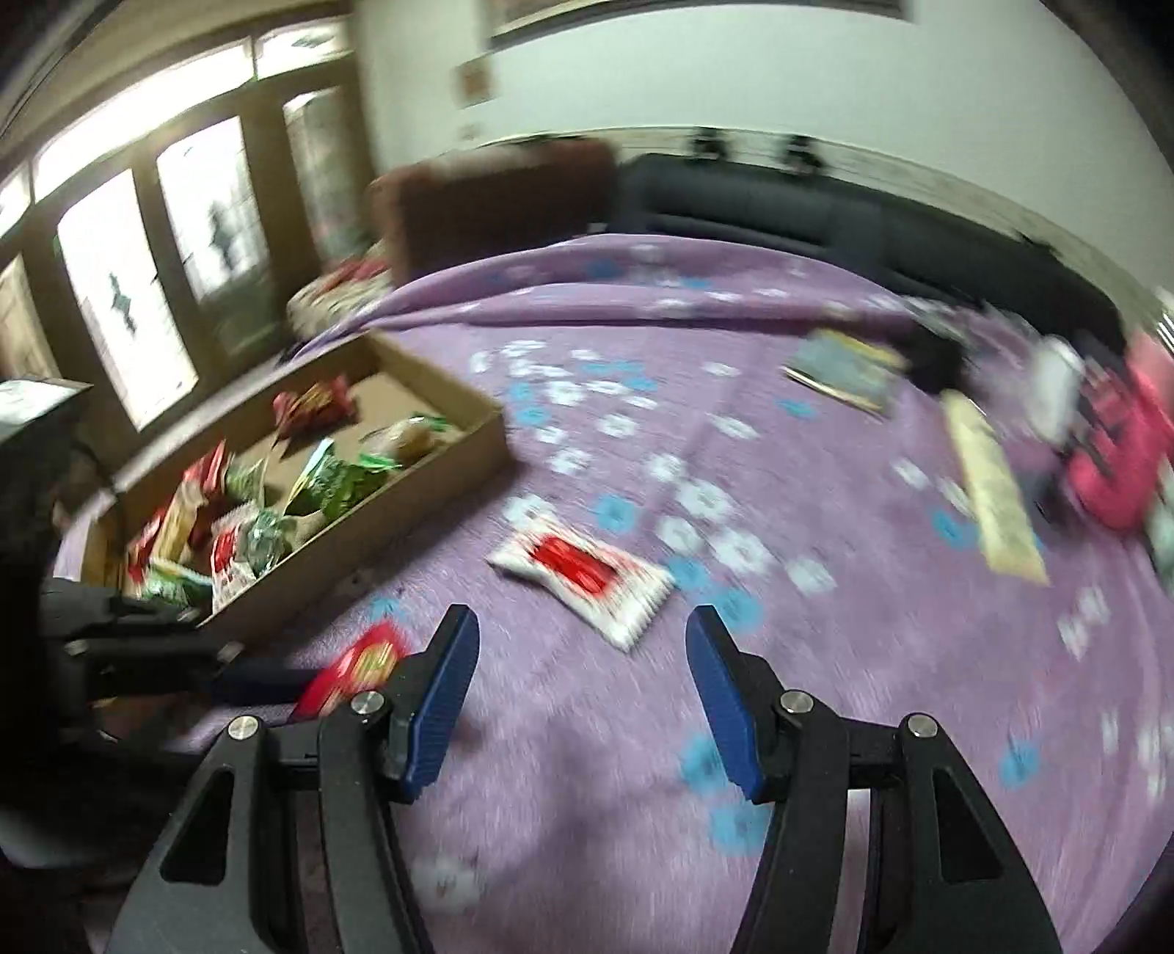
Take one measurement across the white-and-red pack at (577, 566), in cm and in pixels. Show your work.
Actual span ≈ 7.0 cm
Endpoints: (520, 529), (652, 616)
Span in the image = sqrt((652 - 520)^2 + (616 - 529)^2) = 158 px
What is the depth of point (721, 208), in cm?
113.8
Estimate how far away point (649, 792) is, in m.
0.13
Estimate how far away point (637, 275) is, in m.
0.44
